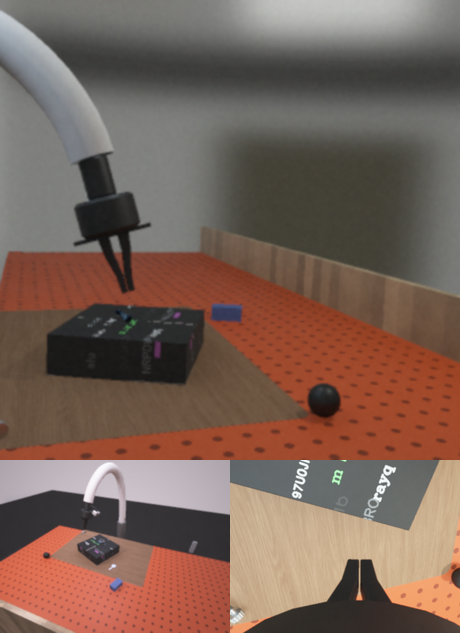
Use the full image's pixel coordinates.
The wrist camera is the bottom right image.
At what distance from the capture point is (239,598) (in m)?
0.285

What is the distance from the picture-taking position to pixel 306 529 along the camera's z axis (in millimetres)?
260

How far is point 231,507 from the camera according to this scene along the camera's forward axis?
22.9 centimetres

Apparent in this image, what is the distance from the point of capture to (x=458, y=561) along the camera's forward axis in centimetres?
35.0

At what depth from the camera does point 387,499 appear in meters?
0.198

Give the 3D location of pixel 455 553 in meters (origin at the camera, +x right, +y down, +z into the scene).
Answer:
(0.212, 0.012, 0.339)

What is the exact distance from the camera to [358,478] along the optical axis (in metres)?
0.182

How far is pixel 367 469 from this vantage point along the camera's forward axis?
7.06 inches

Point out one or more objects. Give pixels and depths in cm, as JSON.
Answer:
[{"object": "bolt", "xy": [233, 612], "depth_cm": 27.9}]

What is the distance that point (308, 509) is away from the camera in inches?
9.77
